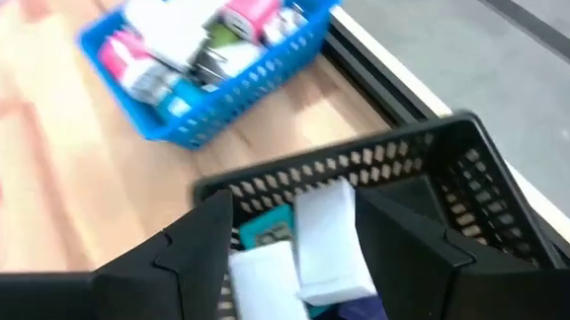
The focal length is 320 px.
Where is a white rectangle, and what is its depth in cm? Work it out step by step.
Position in the image: (266, 286)
Opposite edges: (236, 301), (298, 285)
Apparent size = √((298 − 236)² + (301 − 285)²) = 64 px
Real size ≈ 3.3 cm
Distance = focal length × real size ÷ apparent size = 320 × 3.3 ÷ 64 = 16.5 cm
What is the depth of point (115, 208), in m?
0.229
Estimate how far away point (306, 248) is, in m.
0.172
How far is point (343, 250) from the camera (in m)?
0.164
